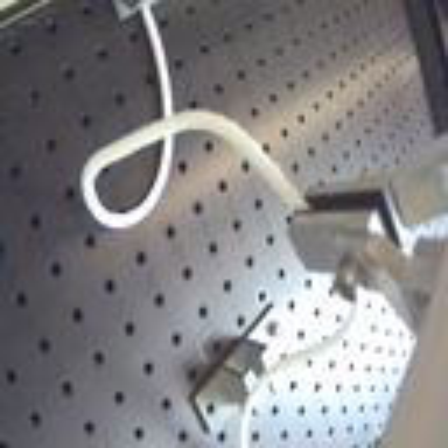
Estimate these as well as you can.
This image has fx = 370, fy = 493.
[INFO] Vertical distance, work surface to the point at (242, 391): 19 mm
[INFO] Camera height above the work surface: 216 mm
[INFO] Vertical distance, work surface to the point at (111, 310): 0 mm
